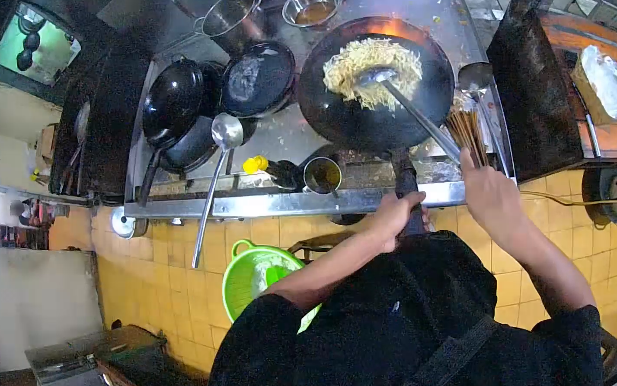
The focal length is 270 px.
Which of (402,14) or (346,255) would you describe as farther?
(402,14)

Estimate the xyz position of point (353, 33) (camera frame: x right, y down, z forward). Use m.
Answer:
(0.111, -0.430, 0.621)

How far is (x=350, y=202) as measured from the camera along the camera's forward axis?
69.0cm

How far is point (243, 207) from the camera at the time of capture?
1461mm

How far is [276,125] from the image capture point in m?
0.82

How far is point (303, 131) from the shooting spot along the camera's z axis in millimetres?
803

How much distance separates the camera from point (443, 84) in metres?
0.63

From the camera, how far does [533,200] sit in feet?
3.40

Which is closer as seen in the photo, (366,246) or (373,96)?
(366,246)

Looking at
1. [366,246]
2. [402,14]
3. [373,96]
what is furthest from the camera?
[402,14]

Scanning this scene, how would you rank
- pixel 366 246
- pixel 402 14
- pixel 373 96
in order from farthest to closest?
pixel 402 14 > pixel 373 96 > pixel 366 246

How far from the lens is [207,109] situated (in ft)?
2.75

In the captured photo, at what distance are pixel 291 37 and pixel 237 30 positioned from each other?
0.21 metres

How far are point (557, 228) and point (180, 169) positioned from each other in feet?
6.01

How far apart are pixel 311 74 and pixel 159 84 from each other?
0.68m

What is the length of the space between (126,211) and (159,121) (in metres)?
0.46

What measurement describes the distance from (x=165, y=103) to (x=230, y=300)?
77.3 cm

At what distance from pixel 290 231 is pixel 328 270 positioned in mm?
1082

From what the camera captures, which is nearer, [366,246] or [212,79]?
[366,246]

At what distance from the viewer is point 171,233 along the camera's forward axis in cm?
169.6

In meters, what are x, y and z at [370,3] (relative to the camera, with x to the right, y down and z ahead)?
(0.205, -0.687, 0.766)

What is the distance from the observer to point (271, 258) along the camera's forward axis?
90.2 cm

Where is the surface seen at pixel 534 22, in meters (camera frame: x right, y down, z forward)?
(0.740, -0.581, 0.504)
